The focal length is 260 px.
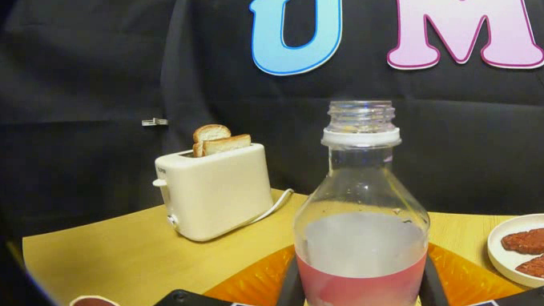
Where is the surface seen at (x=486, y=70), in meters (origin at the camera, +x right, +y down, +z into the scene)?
(0.395, -0.183, 0.351)

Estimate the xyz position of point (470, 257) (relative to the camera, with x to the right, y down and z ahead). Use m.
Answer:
(0.246, 0.172, 0.250)

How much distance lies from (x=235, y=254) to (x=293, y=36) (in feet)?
1.937

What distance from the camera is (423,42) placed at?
423 mm

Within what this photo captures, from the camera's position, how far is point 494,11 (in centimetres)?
30.7

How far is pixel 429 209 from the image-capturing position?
1.568ft

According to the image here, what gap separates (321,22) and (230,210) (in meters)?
0.529

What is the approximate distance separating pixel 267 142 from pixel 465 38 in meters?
0.584

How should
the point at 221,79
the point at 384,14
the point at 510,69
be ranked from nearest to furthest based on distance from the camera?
1. the point at 510,69
2. the point at 384,14
3. the point at 221,79

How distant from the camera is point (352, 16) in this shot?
514 mm

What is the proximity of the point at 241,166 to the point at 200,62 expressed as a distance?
2.127 ft

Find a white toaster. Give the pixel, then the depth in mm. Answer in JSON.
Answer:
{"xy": [216, 191], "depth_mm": 452}

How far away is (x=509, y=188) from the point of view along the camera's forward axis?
0.357 meters

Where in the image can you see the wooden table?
(126, 255)

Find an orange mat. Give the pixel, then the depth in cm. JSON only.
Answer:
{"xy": [255, 279], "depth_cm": 11.0}

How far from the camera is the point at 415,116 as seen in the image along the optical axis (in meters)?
0.466

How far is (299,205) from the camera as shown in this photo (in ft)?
1.865

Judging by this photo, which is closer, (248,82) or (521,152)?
(521,152)

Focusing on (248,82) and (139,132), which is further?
(139,132)

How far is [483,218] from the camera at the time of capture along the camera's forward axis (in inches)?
13.44
